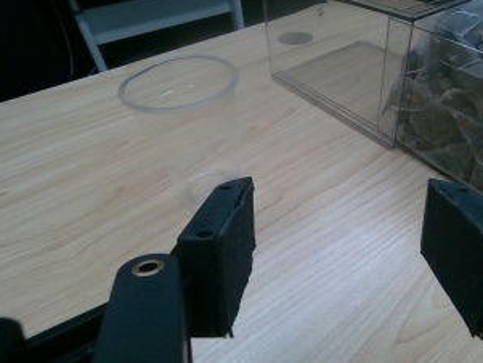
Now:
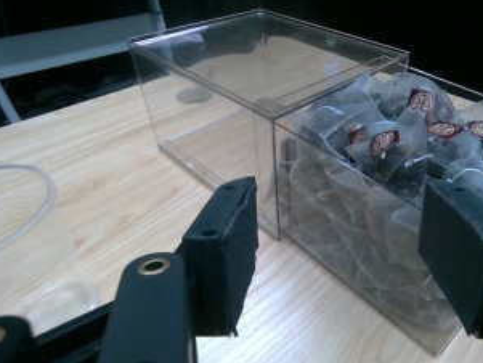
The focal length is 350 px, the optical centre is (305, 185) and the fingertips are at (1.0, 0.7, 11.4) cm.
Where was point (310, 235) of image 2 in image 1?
[427, 140]
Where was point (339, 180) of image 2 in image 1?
[472, 73]
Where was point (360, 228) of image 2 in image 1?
out of view
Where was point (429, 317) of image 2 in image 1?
out of view
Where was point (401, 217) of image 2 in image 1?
out of view
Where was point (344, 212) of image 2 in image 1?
[470, 109]
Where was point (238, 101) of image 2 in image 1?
[376, 8]
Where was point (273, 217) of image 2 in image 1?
[390, 128]
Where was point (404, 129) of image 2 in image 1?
out of view
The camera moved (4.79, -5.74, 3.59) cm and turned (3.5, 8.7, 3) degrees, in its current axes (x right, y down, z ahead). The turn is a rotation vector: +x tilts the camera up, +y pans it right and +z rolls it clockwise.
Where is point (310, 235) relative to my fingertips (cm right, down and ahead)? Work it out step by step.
Match in image 1: (427, 140)
Lens distortion: small
With the camera's turn undone = (427, 140) rotated by (-3.5, -8.7, -3) degrees = (368, 158)
Shift in y = 158 - 235 = -77 px
Pixels from centre = 158 - 185 = -27 px
Depth = (focal length × move down - pixels from centre × move ahead) / shift = (350 × (-5.74) - (-27) × 3.59) / (-77) = (-2009 - (-96.93)) / (-77) = -1912.07 / (-77) = 24.8 cm
Right of the camera = (x - centre x) × depth / focal length = (310 - 305) × 24.8 / 350 = 0.4 cm
Down from the camera = (y - centre y) × depth / focal length = (235 - 185) × 24.8 / 350 = 3.5 cm
Offset = (right, down, depth) - fingertips = (0.4, 3.5, 24.8) - (1.0, 0.7, 11.4) = (-0.6, 2.8, 13.4) cm
Is that point where the fingertips would close? no
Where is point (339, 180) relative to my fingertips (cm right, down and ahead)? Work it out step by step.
Match in image 1: (472, 73)
Lens distortion: small
With the camera's turn undone = (472, 73) rotated by (-3.5, -8.7, -3) degrees = (404, 95)
Shift in y = 95 - 180 = -85 px
Pixels from centre = 95 - 185 = -90 px
Depth = (focal length × move down - pixels from centre × move ahead) / shift = (350 × (-5.74) - (-90) × 3.59) / (-85) = (-2009 - (-323.1)) / (-85) = -1685.9 / (-85) = 19.8 cm
Right of the camera = (x - centre x) × depth / focal length = (339 - 305) × 19.8 / 350 = 1.9 cm
Down from the camera = (y - centre y) × depth / focal length = (180 - 185) × 19.8 / 350 = -0.3 cm
Offset = (right, down, depth) - fingertips = (1.9, -0.3, 19.8) - (1.0, 0.7, 11.4) = (0.9, -1.0, 8.4) cm
Is that point where the fingertips would close? no
